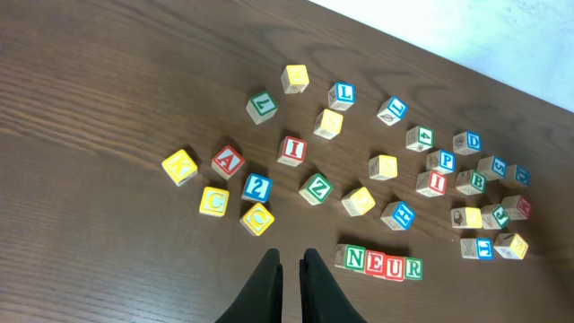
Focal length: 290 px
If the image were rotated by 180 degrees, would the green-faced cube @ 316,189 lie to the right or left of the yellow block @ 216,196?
left
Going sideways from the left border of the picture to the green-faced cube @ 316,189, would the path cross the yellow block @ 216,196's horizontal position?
yes
